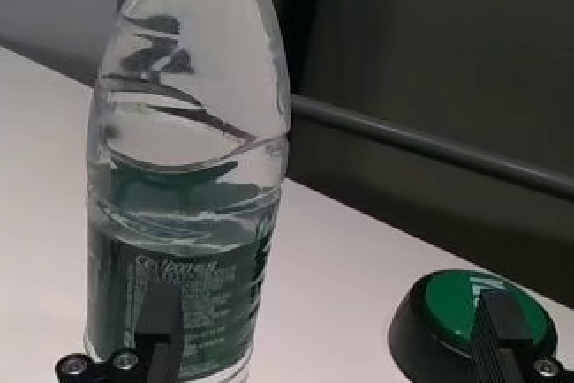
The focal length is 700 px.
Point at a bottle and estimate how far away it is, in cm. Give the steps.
Pixel: (191, 103)
Edge pixels: (88, 142), (284, 167)
Apparent size = √((284 − 88)² + (167 − 142)²) = 198 px
True size ≈ 5.9 cm
Distance from the camera = focal length × true size / apparent size = 700 × 5.9 / 198 = 20.9 cm
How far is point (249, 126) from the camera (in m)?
0.201
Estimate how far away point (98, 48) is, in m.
0.602
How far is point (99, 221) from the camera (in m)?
0.211
